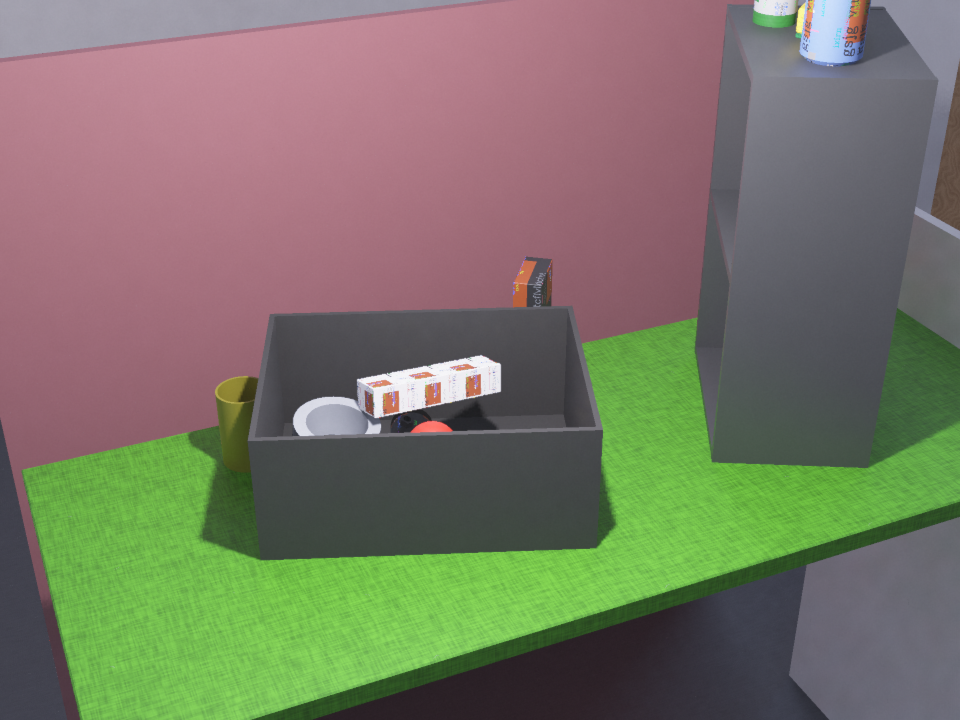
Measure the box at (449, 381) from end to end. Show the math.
True size: about 18.5 cm
Endpoints: (358, 400), (499, 372)
Size in the image = sqrt((499 - 358)^2 + (400 - 372)^2) = 144 px
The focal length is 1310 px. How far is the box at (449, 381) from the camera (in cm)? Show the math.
Distance from the camera = focal length * true size / size in the image = 1310 * 18.5 / 144 = 168.3 cm
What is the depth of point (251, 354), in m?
2.182
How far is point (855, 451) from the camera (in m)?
1.699
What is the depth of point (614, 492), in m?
1.664
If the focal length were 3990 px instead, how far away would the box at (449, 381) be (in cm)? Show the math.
Distance from the camera = focal length * true size / size in the image = 3990 * 18.5 / 144 = 512.6 cm
